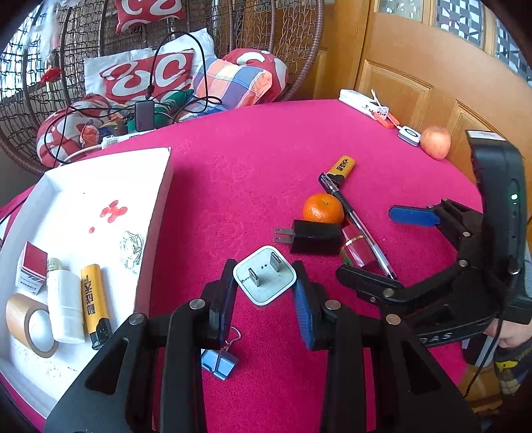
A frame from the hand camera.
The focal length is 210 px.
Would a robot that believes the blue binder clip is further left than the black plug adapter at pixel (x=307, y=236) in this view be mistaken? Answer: no
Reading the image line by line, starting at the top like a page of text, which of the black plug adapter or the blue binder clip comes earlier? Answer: the black plug adapter
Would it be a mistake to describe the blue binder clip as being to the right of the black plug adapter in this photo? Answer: yes
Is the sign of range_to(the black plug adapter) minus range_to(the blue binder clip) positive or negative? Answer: positive
